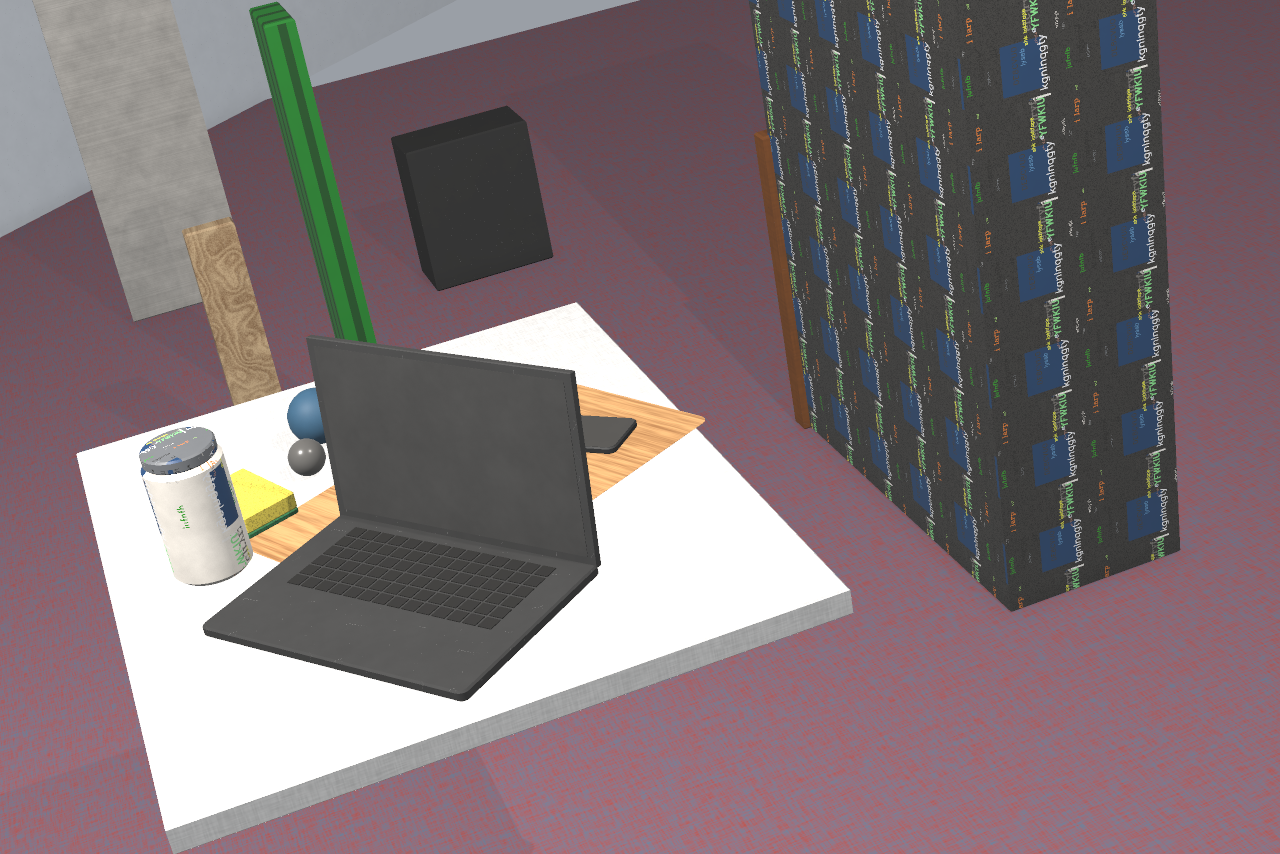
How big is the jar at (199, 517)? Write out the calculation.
Actual size ≈ 16.5 cm
Endpoints: (171, 430), (220, 581)
Size in the image = √((220 − 171)² + (581 − 430)²) = 159 px
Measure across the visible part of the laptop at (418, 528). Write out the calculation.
Actual size ≈ 32.9 cm
Endpoints: (379, 680), (463, 355)
Size in the image = √((463 − 379)² + (680 − 355)²) = 336 px
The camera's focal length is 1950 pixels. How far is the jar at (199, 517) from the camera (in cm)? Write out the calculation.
Distance = focal length × actual size ÷ size in the image = 1950 × 16.5 ÷ 159 = 202.4 cm
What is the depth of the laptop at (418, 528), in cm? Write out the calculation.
Distance = focal length × actual size ÷ size in the image = 1950 × 32.9 ÷ 336 = 190.9 cm
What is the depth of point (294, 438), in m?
2.312
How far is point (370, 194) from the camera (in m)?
5.446
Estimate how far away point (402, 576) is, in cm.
196.1
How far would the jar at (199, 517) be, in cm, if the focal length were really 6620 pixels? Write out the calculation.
Distance = focal length × actual size ÷ size in the image = 6620 × 16.5 ÷ 159 = 687.0 cm
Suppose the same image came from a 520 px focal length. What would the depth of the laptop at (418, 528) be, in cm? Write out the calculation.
Distance = focal length × actual size ÷ size in the image = 520 × 32.9 ÷ 336 = 50.9 cm
